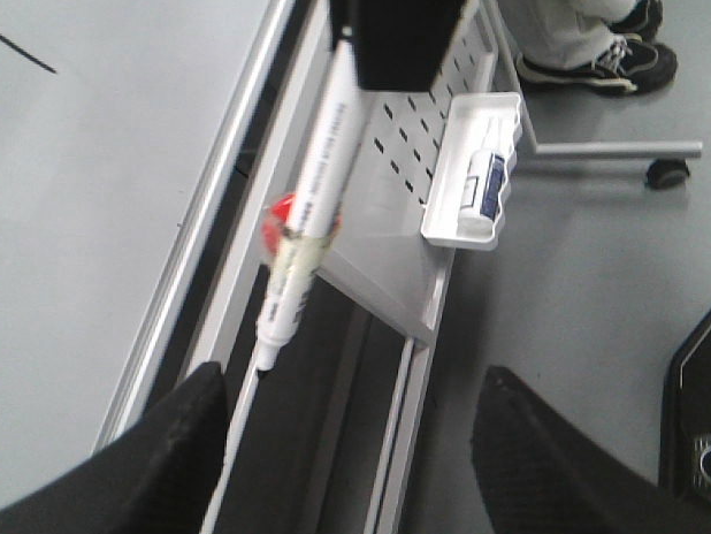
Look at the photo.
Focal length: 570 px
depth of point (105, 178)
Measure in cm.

27.9 centimeters

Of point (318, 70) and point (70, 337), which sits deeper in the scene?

point (318, 70)

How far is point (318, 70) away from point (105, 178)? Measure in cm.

20.6 centimeters

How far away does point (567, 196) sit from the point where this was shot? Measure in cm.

110.4 centimeters

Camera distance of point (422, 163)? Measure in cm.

64.5 centimeters

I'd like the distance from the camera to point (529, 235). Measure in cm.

110.8 centimeters

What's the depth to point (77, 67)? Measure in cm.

26.0 centimeters

